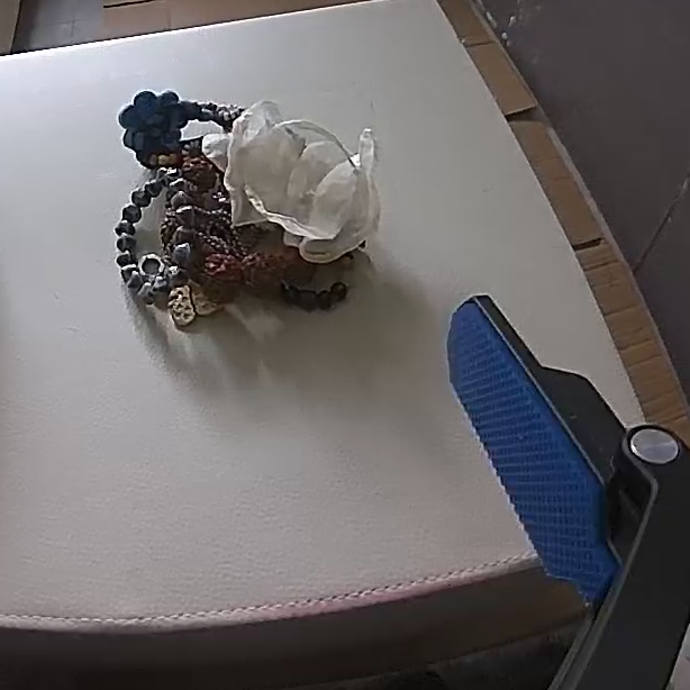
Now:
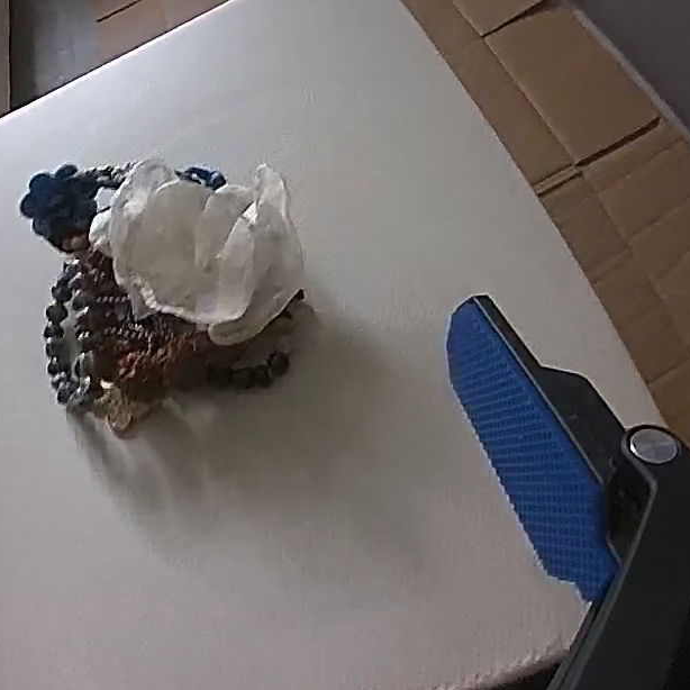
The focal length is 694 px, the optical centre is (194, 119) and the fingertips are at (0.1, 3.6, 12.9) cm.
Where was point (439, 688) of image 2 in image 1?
[452, 574]
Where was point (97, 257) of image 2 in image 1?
[198, 170]
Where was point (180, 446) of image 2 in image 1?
[240, 345]
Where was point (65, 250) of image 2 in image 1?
[151, 164]
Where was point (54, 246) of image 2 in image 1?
[139, 159]
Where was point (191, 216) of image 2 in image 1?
[292, 156]
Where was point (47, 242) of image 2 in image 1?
[134, 153]
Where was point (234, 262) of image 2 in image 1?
[332, 197]
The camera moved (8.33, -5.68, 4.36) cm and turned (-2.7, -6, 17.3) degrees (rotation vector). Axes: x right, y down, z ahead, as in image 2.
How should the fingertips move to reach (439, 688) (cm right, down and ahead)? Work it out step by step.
Same point in image 1: (452, 574)
Lens distortion: too large to triangulate
Depth by eye ≈ 14.8 cm
Right of the camera ≈ 7.5 cm
Down from the camera ≈ 17.5 cm
Offset = (right, down, depth) − fingertips = (7.5, 17.5, 14.8) − (0.1, 3.6, 12.9) = (7.4, 13.9, 1.9) cm
Between the fingers? no
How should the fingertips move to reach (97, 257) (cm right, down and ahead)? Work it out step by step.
Same point in image 1: (198, 170)
Lens distortion: small
Corrected for the turn = (198, 170) rotated by (2.7, 6, -17.3) degrees = (280, 123)
Parallax in x = 280 − 97 = 183 px
Pixels from centre = 280 − 194 = 86 px
Depth = (focal length × move right − pixels from centre × move ahead) / parallax = (694 × 8.33 − 86 × 4.36) / 183 = (5781.02 − 374.96) / 183 = 5406.06 / 183 = 29.5 cm
Right of the camera ≈ -4.2 cm
Down from the camera ≈ 6.0 cm
Offset = (right, down, depth) − fingertips = (-4.2, 6.0, 29.5) − (0.1, 3.6, 12.9) = (-4.3, 2.4, 16.6) cm
Between the fingers? no
